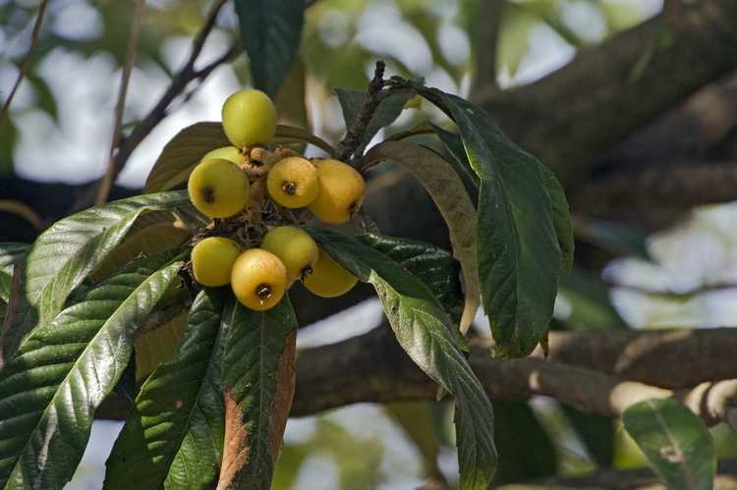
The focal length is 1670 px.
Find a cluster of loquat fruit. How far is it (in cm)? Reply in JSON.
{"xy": [266, 209], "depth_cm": 91.6}
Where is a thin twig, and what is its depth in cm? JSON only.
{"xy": [364, 114], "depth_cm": 94.1}
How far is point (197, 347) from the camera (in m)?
0.897
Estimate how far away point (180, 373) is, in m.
0.889
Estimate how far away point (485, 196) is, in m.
0.864
